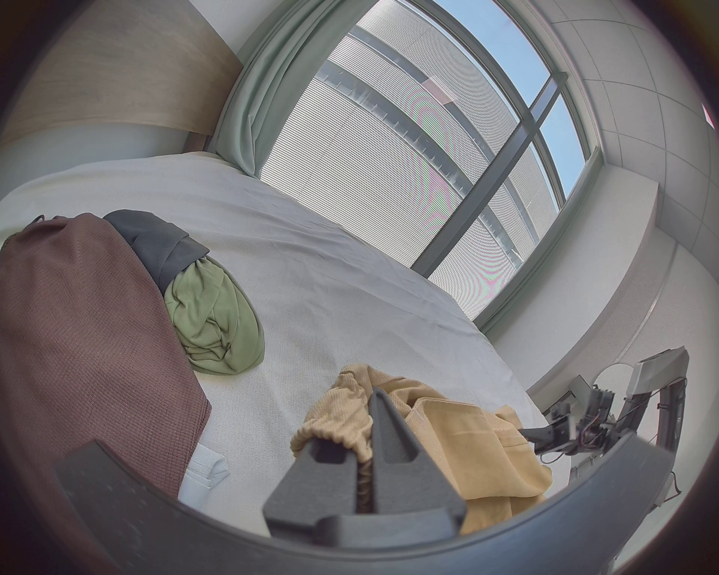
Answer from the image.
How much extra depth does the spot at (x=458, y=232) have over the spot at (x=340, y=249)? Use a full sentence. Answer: The distance from the camera to the spot at (x=458, y=232) exceeds that to the spot at (x=340, y=249) by 0.583 m.
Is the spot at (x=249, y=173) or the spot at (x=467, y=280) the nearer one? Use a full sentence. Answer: When the spot at (x=249, y=173) and the spot at (x=467, y=280) are compared by distance to the camera, the closer is the spot at (x=249, y=173).
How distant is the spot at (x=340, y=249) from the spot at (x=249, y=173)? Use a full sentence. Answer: A string stretched from the spot at (x=249, y=173) to the spot at (x=340, y=249) would measure 0.632 m.
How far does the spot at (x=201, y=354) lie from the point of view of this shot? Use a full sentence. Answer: The estimated depth of the spot at (x=201, y=354) from the camera is 0.147 m.
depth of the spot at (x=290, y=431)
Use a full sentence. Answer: The distance between the lens and the spot at (x=290, y=431) is 0.154 m.
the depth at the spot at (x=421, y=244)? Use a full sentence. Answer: From the viewpoint of this photo, the spot at (x=421, y=244) is 1.429 m away.
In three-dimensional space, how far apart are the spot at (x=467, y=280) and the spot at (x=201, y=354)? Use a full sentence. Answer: The distance separating the spot at (x=467, y=280) and the spot at (x=201, y=354) is roughly 1.831 m.
